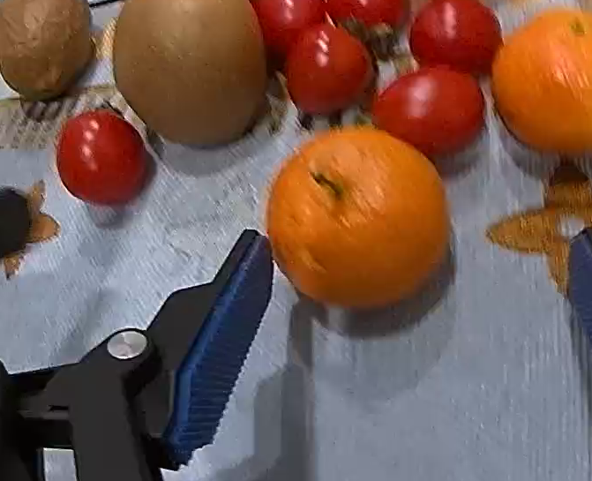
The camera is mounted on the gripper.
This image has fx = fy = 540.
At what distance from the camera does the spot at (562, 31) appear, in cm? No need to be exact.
12
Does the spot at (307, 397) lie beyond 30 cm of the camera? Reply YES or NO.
NO.
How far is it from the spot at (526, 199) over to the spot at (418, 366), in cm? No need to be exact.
5
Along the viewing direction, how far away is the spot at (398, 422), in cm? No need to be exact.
13
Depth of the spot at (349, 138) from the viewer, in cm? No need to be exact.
13
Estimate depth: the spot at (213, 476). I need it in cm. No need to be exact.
14
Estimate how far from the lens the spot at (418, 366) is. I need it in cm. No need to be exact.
14
